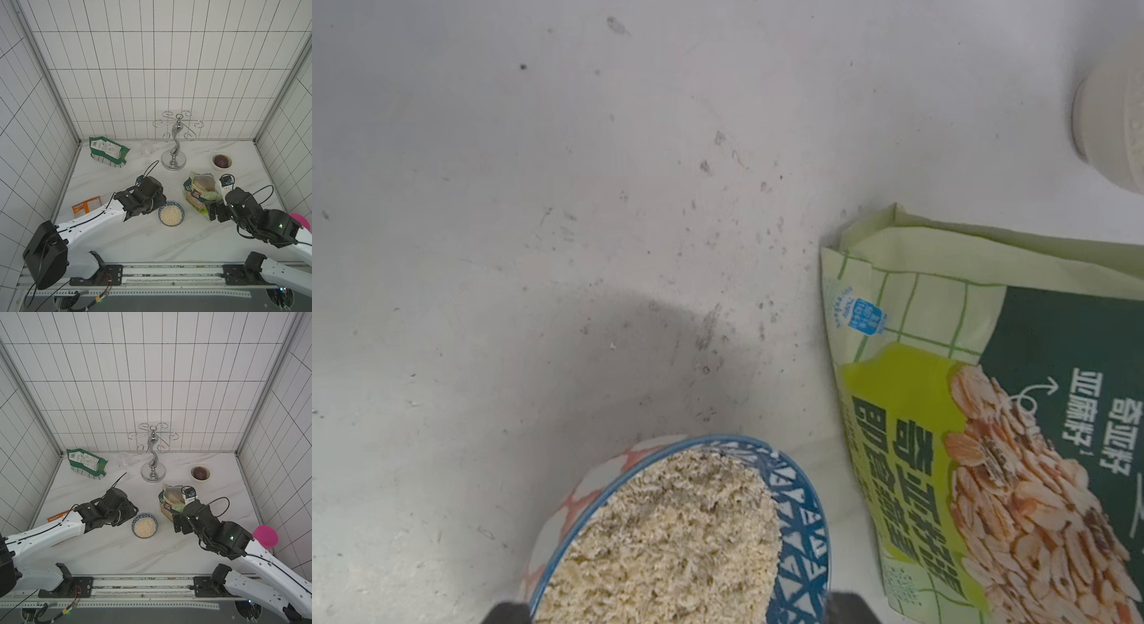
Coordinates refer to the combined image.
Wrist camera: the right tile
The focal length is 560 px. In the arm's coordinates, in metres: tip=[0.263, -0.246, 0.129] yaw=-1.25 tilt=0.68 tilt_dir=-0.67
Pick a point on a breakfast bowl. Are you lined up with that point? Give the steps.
Breakfast bowl: pixel (794, 581)
Spot straight below the gripper: (469, 431)
Gap right in the image ≈ 0.104 m
Gap up in the image ≈ -0.061 m
Image right, in the arm's axes = (cos(yaw), sin(yaw)) = (cos(-1.25), sin(-1.25)) = (0.315, -0.949)
Image up, in the arm's axes = (-sin(yaw), cos(yaw)) = (0.949, 0.315)
Move = gap right × image right + gap up × image up = 0.104 × (0.315, -0.949) + (-0.061) × (0.949, 0.315) = (-0.025, -0.118) m
Goal = tip + move = (0.263, -0.246) + (-0.025, -0.118) = (0.238, -0.364) m
Distance to move = √((-0.025)² + (-0.118)²) = 0.121 m
Lined up (within 0.02 m)? 0.121 ≥ 0.02, so no
